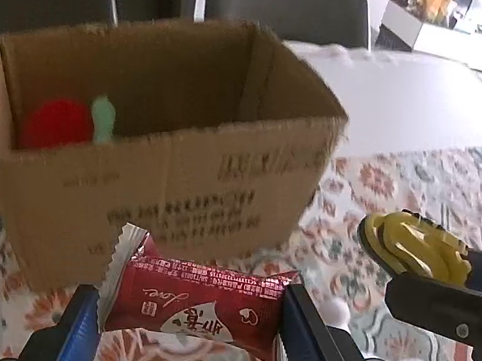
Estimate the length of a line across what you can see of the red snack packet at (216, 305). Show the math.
Actual size: about 5.3 cm
Edge pixels: (107, 274), (279, 324)
Size in the image = sqrt((279 - 107)^2 + (324 - 274)^2) = 179 px
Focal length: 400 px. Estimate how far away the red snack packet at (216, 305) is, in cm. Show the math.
Depth = focal length * actual size / size in the image = 400 * 5.3 / 179 = 11.8 cm
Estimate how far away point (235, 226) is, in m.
0.311
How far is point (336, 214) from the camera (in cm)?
40.4
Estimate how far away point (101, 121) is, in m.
0.313
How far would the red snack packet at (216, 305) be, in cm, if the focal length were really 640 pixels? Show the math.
Depth = focal length * actual size / size in the image = 640 * 5.3 / 179 = 18.9 cm
